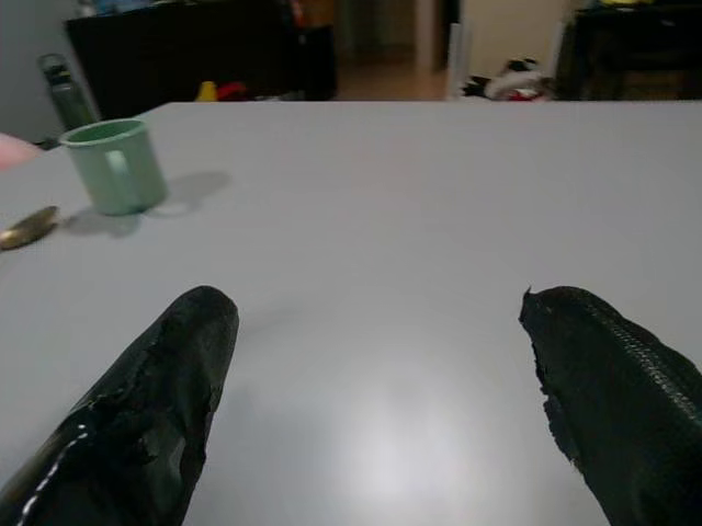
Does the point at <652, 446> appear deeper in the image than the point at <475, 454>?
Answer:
No.
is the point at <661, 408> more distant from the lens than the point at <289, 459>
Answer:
No.
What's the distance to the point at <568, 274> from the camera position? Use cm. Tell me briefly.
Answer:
Looks like 30.3 cm.
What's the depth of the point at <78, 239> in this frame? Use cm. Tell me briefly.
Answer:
Roughly 43.6 cm from the viewpoint.
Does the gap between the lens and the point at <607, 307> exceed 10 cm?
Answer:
No.
